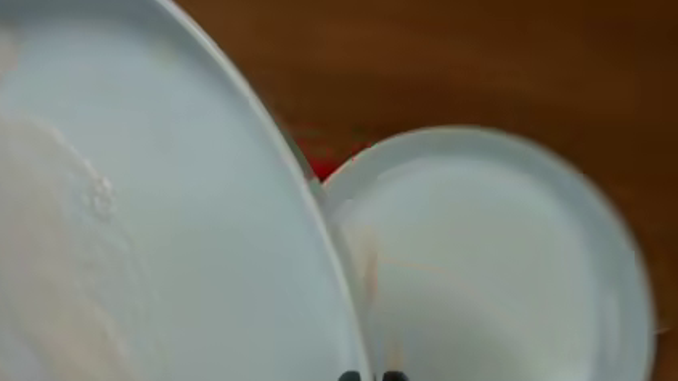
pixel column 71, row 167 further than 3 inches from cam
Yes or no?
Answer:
yes
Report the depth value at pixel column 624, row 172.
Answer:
0.313 metres
